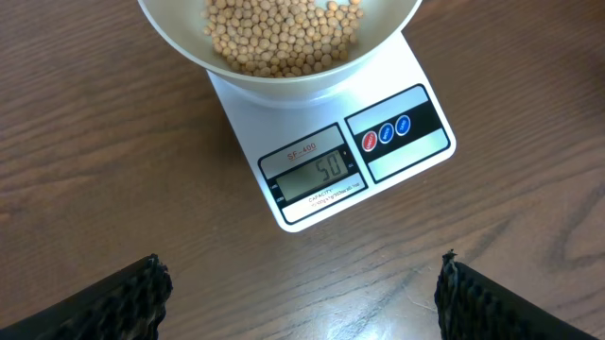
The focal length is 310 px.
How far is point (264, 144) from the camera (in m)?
0.23
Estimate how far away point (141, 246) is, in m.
0.24
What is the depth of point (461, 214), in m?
0.24
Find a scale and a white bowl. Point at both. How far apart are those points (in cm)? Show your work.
Scale: pixel (338, 142), depth ≈ 23.3 cm
White bowl: pixel (173, 14), depth ≈ 19.0 cm
Difference across the image ≈ 13.2 cm
Depth difference = 23.3 − 19.0 = 4.3 cm
Straight-line distance = √(difference across the image² + depth difference²) = √(13.2² + 4.3²) = 13.9 cm
